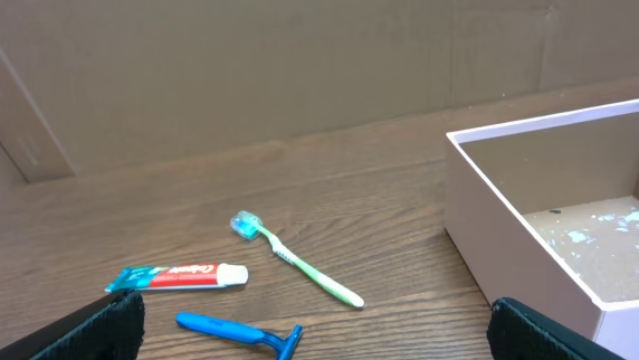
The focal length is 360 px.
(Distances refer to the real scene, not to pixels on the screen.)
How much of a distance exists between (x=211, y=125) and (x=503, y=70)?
486 millimetres

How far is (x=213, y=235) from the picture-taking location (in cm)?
41.8

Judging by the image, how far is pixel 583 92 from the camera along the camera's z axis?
0.58 meters

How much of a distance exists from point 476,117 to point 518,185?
248 mm

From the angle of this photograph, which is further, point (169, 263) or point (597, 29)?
point (597, 29)

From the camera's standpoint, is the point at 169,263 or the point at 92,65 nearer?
the point at 169,263

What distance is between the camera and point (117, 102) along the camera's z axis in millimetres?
574

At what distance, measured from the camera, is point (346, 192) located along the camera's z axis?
1.466 ft

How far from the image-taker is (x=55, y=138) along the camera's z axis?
1.963 ft

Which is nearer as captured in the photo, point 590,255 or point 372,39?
point 590,255

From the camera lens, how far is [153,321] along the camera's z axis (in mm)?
321

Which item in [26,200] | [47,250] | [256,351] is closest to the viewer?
[256,351]

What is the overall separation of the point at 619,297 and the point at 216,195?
435mm

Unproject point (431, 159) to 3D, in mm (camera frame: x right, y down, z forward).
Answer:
(148, -27, 481)

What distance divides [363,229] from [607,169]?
23.4 cm

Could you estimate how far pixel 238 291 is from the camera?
33.6 cm

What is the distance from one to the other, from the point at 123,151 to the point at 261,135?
0.24m

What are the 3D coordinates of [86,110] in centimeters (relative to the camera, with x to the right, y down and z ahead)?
(-37.6, -11.3, 57.7)

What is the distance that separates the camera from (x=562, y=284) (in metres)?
0.18

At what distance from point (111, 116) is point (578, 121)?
2.062 ft

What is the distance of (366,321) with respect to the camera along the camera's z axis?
0.28 metres

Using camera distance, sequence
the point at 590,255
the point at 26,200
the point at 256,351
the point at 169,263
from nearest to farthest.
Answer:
the point at 256,351 → the point at 590,255 → the point at 169,263 → the point at 26,200

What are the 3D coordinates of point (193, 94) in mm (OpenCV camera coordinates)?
(-201, -136, 575)
